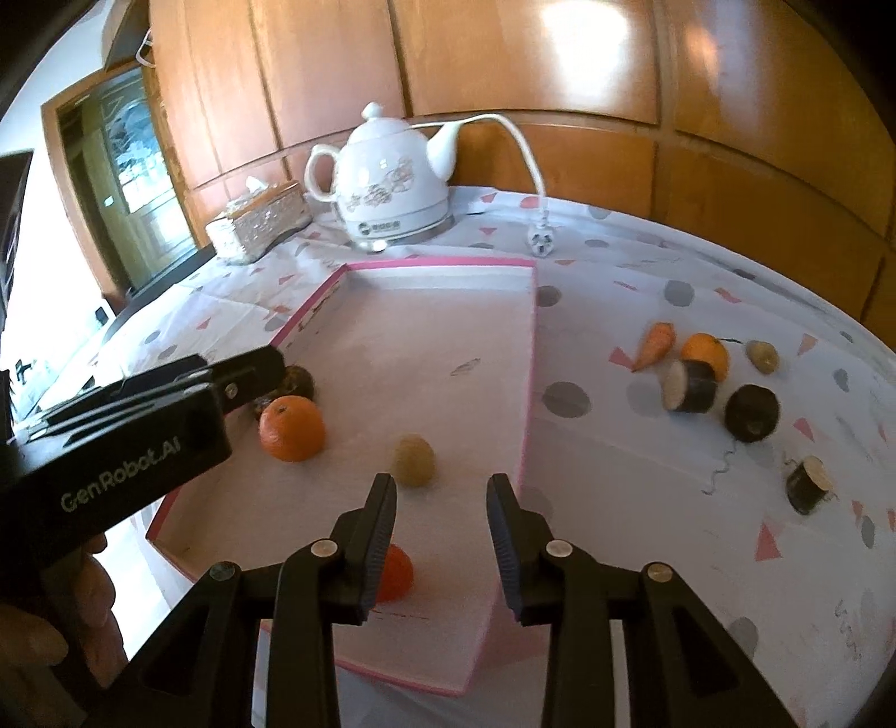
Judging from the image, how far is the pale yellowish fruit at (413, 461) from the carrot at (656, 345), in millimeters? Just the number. 194
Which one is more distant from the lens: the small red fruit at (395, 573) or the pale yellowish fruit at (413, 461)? pale yellowish fruit
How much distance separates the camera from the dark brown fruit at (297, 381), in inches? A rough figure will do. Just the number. 9
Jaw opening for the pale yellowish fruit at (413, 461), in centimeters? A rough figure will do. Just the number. 2
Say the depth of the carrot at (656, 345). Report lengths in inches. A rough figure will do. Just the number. 9
